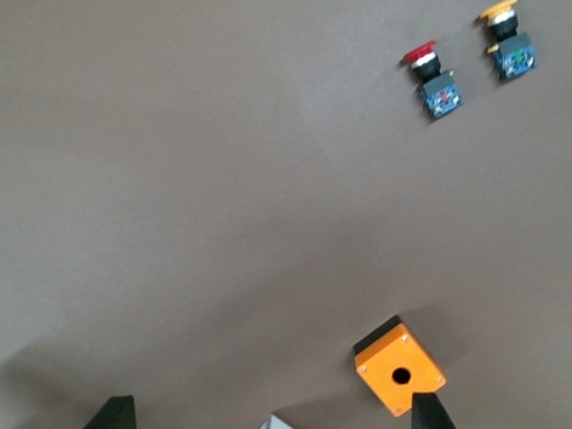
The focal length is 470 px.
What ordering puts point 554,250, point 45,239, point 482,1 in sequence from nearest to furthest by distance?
point 482,1 < point 554,250 < point 45,239

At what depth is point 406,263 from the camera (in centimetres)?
56.2

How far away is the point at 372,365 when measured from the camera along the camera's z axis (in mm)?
521

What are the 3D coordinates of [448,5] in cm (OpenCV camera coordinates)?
(18.0, -23.1, 51.7)

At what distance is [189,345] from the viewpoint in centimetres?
59.9

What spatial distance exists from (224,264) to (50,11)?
13.92 inches

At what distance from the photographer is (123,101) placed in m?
0.56

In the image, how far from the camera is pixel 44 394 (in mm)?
625

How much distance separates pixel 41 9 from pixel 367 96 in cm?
38.6

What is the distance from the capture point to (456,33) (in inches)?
20.48

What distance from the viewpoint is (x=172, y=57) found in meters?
0.55

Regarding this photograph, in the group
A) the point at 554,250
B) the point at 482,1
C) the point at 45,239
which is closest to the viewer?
the point at 482,1

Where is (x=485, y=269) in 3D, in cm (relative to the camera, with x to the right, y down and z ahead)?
(24.2, 6.7, 55.6)

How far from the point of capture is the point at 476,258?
1.821 ft

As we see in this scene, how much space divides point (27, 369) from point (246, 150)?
41.2 cm

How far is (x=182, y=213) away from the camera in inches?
22.62

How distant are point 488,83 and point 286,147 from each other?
24.1cm

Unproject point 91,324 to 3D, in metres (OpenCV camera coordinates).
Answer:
(-0.250, 0.141, 0.605)

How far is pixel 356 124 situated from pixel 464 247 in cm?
19.6

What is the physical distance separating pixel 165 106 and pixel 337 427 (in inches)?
18.01

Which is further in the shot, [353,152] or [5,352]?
[5,352]

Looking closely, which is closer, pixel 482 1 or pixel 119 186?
pixel 482 1

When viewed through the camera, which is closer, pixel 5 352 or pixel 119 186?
pixel 119 186
